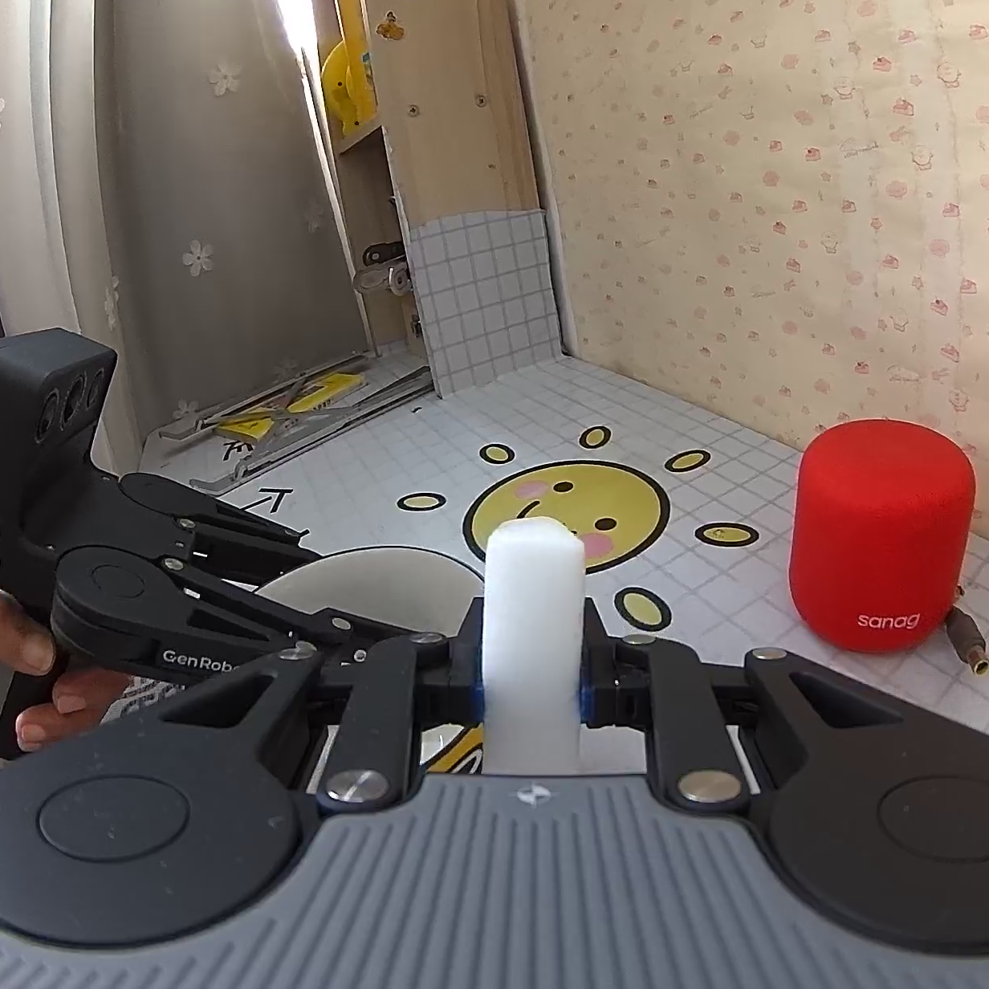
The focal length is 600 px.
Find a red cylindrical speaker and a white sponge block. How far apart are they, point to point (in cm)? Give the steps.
Red cylindrical speaker: pixel (885, 490), depth ~ 19.1 cm
White sponge block: pixel (532, 624), depth ~ 9.8 cm
Offset across the image ~ 12.8 cm
Depth offset = 19.1 - 9.8 = 9.3 cm
Straight-line distance = sqrt(offset across the image**2 + depth offset**2) = sqrt(12.8**2 + 9.3**2) = 15.8 cm
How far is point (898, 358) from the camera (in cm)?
28.0
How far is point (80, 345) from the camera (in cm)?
17.0
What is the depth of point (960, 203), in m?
0.208
